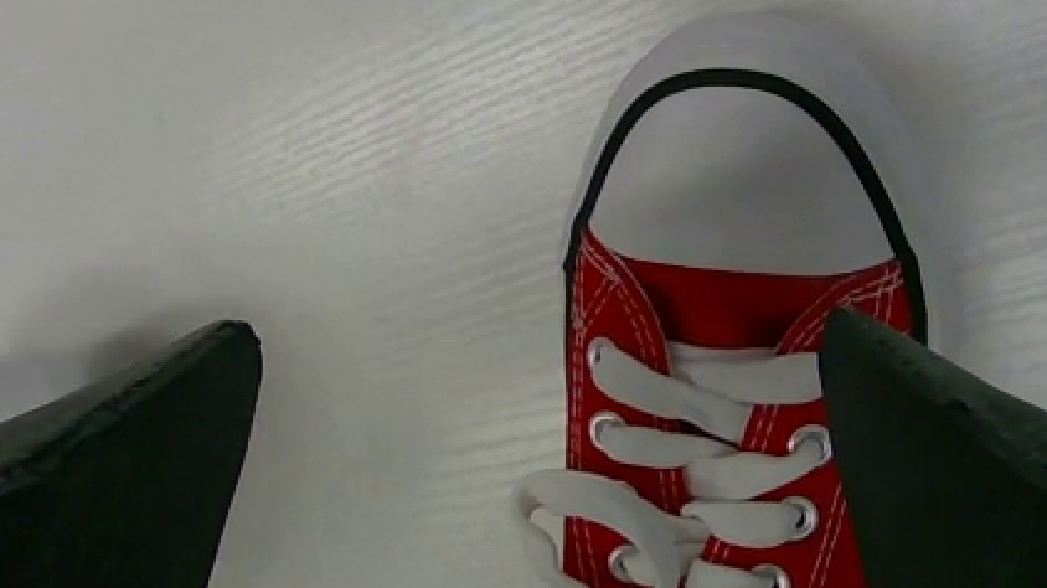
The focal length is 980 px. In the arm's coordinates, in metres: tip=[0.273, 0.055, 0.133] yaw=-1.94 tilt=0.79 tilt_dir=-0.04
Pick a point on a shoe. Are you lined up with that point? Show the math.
Shoe: pixel (733, 217)
Spot straight below the gripper: (642, 259)
Error right in the picture ~ 0.019 m
Error up in the picture ~ 0.009 m
Picture right, in the arm's axes = (cos(yaw), sin(yaw)) = (cos(-1.94), sin(-1.94)) = (-0.361, -0.933)
Picture up, in the arm's axes = (-sin(yaw), cos(yaw)) = (0.933, -0.361)
Move = error right * picture right + error up * picture up = 0.019 * (-0.361, -0.933) + 0.009 * (0.933, -0.361) = (0.002, -0.021) m
Goal = tip + move = (0.273, 0.055) + (0.002, -0.021) = (0.275, 0.034) m
Length of the move = sqrt(0.002**2 + (-0.021)**2) = 0.021 m
Lined up (within 0.02 m)? 0.021 >= 0.02, so no
